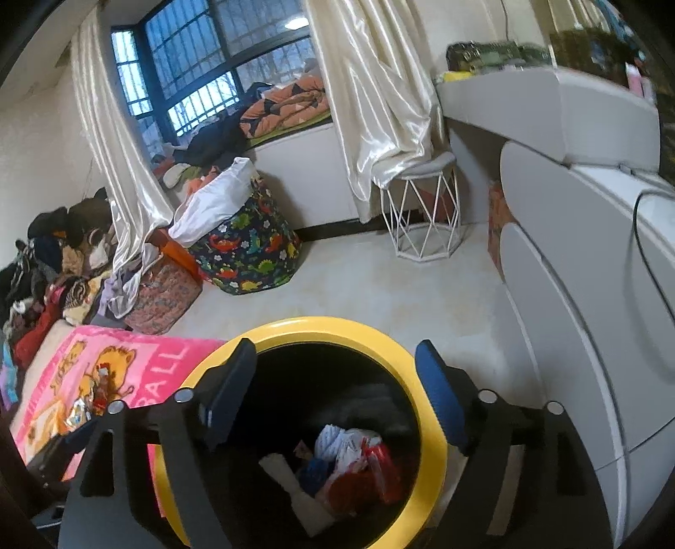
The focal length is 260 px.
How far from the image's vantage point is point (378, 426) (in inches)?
12.68

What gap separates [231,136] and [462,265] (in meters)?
1.296

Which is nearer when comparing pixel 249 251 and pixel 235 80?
pixel 249 251

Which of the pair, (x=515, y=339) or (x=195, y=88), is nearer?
(x=515, y=339)

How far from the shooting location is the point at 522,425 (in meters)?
0.057

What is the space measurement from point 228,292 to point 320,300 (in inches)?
21.52

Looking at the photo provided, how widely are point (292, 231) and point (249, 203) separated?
355 mm

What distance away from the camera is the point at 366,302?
1023 millimetres

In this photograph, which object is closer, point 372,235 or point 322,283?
point 322,283

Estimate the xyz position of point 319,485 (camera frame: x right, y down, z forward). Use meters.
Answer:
(-0.023, 0.292, 0.275)

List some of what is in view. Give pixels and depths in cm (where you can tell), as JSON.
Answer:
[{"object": "pink blanket", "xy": [165, 363], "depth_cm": 30.3}, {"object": "yellow-rimmed bin", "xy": [425, 407]}]

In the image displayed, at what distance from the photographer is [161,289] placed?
3.963 feet

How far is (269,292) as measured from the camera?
1258mm

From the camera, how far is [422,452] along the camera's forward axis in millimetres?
135

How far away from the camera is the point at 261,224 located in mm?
1112

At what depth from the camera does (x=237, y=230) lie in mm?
1033

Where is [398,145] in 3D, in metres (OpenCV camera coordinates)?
(0.263, -0.553, 0.970)

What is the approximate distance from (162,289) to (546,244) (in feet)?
5.250
